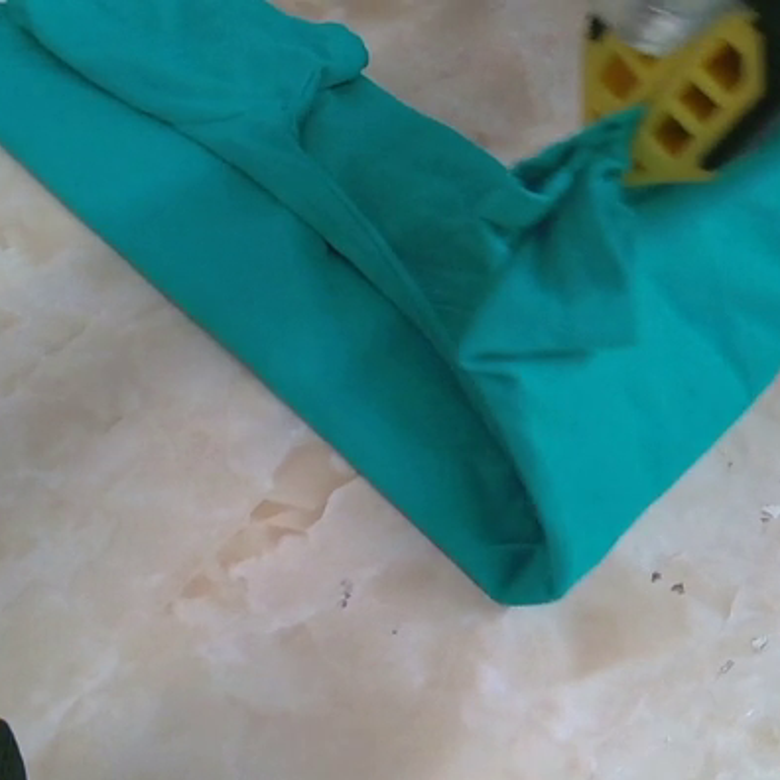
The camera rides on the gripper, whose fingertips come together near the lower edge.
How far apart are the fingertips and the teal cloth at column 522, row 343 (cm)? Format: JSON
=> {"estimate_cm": 13.6}
